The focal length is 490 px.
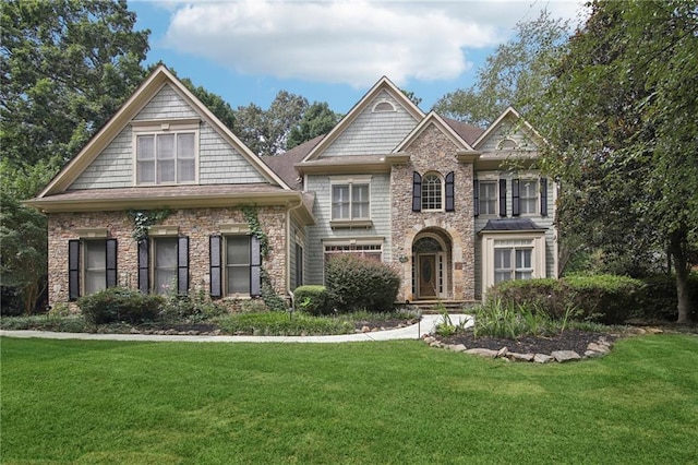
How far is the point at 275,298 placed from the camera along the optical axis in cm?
1368

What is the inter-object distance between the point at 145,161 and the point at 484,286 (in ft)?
39.1

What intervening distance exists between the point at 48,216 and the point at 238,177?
5735 mm

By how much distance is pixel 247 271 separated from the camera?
1415 centimetres

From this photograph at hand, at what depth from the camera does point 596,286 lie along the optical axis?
11102 mm

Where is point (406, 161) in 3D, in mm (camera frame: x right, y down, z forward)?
(2064, -2575, 17547)

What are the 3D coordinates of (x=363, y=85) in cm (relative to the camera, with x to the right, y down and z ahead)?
(63, -627, 2080)

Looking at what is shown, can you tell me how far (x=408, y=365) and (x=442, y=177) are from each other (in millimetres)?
11606

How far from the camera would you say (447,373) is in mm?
6480

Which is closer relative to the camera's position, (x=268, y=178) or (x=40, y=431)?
(x=40, y=431)

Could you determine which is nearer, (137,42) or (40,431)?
(40,431)

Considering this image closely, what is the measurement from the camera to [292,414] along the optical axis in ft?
16.2

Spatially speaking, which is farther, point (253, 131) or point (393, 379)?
point (253, 131)

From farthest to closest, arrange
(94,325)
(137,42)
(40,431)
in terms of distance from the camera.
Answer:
(137,42)
(94,325)
(40,431)

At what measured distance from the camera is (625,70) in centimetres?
522

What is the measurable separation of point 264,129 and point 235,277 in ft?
103

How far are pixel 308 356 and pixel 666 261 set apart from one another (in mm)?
14901

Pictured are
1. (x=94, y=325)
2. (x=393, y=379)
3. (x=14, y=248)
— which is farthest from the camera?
(x=14, y=248)

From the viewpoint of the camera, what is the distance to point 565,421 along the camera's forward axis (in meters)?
4.88

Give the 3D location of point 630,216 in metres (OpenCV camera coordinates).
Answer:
(7.27, -0.41, 12.55)

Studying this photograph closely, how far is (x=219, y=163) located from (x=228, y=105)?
73.2 ft

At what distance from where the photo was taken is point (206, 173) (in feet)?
47.7

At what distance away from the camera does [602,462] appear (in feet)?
13.5
